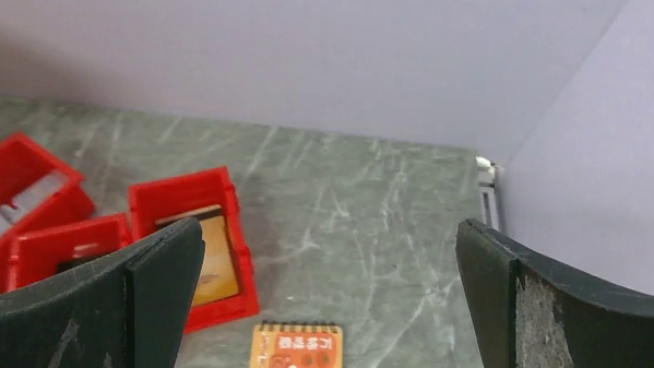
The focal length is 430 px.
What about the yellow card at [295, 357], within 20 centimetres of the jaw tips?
Nope.
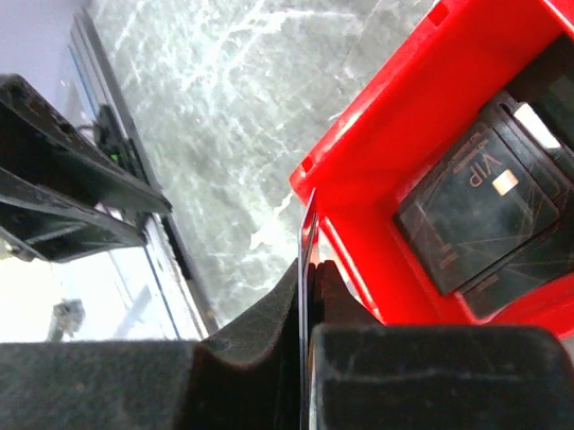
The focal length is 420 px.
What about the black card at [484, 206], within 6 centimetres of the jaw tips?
Nope.
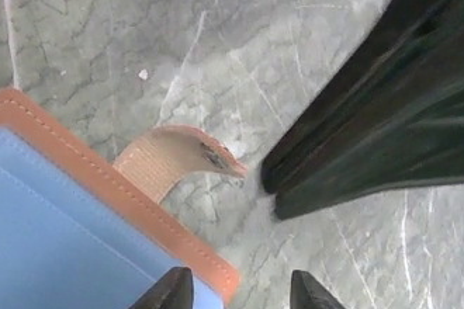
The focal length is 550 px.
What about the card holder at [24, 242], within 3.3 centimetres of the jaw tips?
Nope.
